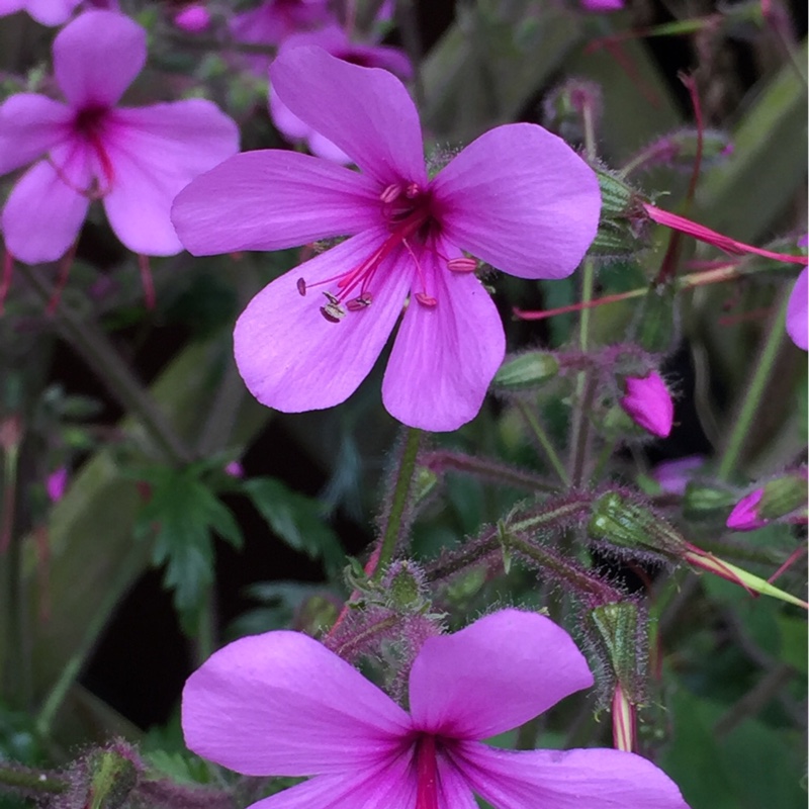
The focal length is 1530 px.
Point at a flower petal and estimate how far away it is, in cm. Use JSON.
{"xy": [287, 710], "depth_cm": 11.6}
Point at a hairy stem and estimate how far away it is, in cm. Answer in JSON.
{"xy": [754, 391], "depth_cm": 17.1}
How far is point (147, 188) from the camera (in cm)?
16.4
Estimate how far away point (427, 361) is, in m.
0.131
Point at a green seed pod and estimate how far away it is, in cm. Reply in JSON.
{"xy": [632, 526], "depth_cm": 13.0}
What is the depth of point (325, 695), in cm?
11.6
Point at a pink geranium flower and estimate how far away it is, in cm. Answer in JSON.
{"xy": [387, 245], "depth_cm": 13.6}
